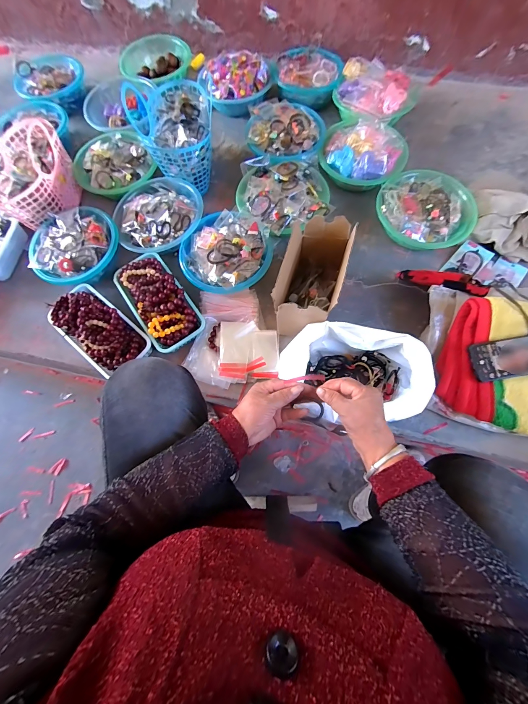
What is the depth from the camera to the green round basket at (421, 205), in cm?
74.2
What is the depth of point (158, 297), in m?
0.639
